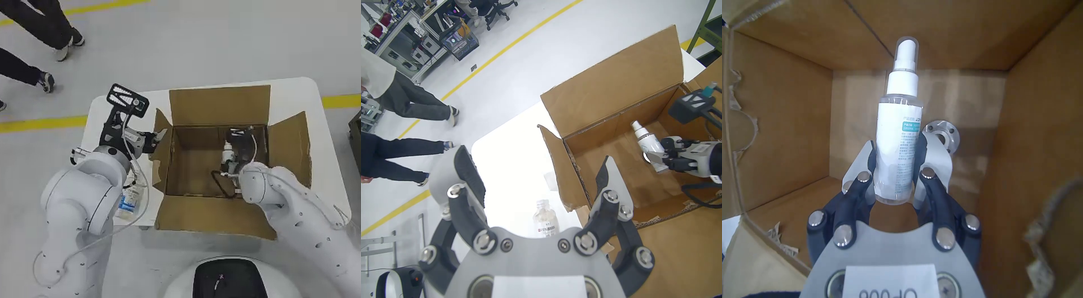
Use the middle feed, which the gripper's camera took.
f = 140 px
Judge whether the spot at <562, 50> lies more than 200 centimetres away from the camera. No.
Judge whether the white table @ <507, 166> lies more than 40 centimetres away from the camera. Yes.
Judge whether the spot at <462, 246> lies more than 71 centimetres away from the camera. Yes.
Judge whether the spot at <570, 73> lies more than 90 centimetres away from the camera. Yes.
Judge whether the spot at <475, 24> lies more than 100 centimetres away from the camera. Yes.
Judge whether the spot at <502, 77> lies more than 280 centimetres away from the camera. No.
